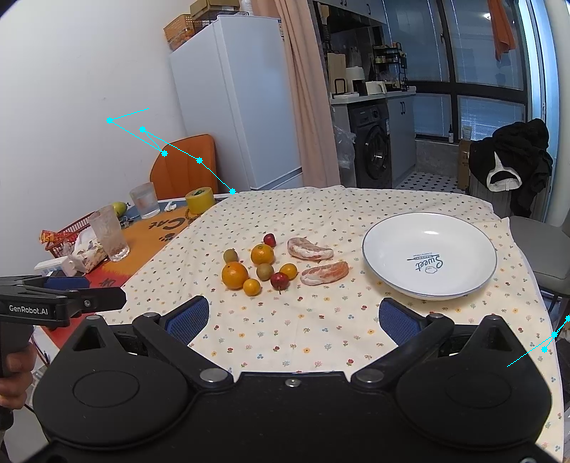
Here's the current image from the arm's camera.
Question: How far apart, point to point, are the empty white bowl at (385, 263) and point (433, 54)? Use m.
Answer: 2.78

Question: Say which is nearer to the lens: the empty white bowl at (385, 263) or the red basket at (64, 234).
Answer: empty white bowl

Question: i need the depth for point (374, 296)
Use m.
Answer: 0.34

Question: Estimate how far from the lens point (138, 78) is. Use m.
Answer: 1.09

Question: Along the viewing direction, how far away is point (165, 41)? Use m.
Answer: 1.10

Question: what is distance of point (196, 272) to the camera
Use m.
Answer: 0.45

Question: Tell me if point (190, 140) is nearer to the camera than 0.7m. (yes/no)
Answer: no

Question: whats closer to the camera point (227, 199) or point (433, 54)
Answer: point (227, 199)

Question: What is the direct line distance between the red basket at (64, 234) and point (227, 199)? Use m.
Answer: 0.51

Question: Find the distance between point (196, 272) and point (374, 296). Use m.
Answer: 0.30

